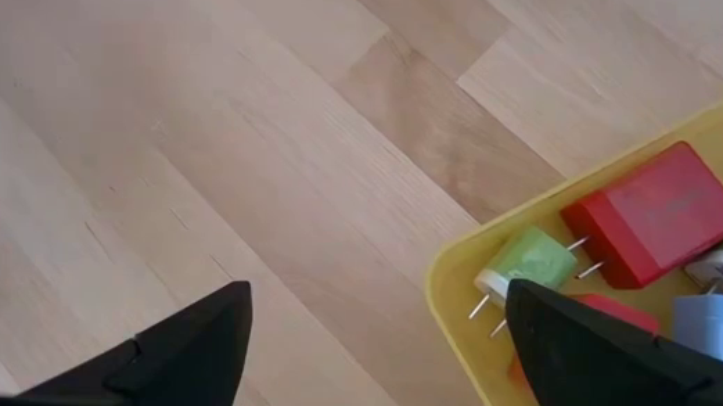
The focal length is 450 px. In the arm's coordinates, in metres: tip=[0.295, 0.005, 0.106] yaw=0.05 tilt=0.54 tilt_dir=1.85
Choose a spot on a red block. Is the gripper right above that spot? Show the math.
Red block: at (657, 212)
Where the gripper would land: (396, 302)
Error right in the picture ≈ 0.112 m
Error up in the picture ≈ 0.038 m
Picture right, in the arm's axes = (cos(yaw), sin(yaw)) = (cos(0.05), sin(0.05)) = (0.999, 0.050)
Picture up, in the arm's axes = (-sin(yaw), cos(yaw)) = (-0.050, 0.999)
Move = error right × picture right + error up × picture up = 0.112 × (0.999, 0.050) + 0.038 × (-0.050, 0.999) = (0.110, 0.044) m
Target = tip + move = (0.295, 0.005) + (0.110, 0.044) = (0.405, 0.049) m
Length of the move = √(0.110² + 0.044²) = 0.118 m
Lined up (within 0.02 m)? 0.118 ≥ 0.02, so no
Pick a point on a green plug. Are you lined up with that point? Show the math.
Green plug: at (525, 266)
Where the gripper would land: (396, 302)
Error right in the picture ≈ 0.056 m
Error up in the picture ≈ 0.015 m
Picture right, in the arm's axes = (cos(yaw), sin(yaw)) = (cos(0.05), sin(0.05)) = (0.999, 0.050)
Picture up, in the arm's axes = (-sin(yaw), cos(yaw)) = (-0.050, 0.999)
Move = error right × picture right + error up × picture up = 0.056 × (0.999, 0.050) + 0.015 × (-0.050, 0.999) = (0.055, 0.018) m
Target = tip + move = (0.295, 0.005) + (0.055, 0.018) = (0.350, 0.023) m
Length of the move = √(0.055² + 0.018²) = 0.058 m
Lined up (within 0.02 m)? 0.058 ≥ 0.02, so no
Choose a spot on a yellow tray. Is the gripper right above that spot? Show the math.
Yellow tray: at (456, 302)
Where the gripper would land: (396, 302)
Error right in the picture ≈ 0.029 m
Error up in the picture ≈ 0.000 m
Picture right, in the arm's axes = (cos(yaw), sin(yaw)) = (cos(0.05), sin(0.05)) = (0.999, 0.050)
Picture up, in the arm's axes = (-sin(yaw), cos(yaw)) = (-0.050, 0.999)
Move = error right × picture right + error up × picture up = 0.029 × (0.999, 0.050) + 0.000 × (-0.050, 0.999) = (0.029, 0.001) m
Target = tip + move = (0.295, 0.005) + (0.029, 0.001) = (0.324, 0.006) m
Length of the move = √(0.029² + 0.001²) = 0.029 m
Lined up (within 0.02 m)? 0.029 ≥ 0.02, so no
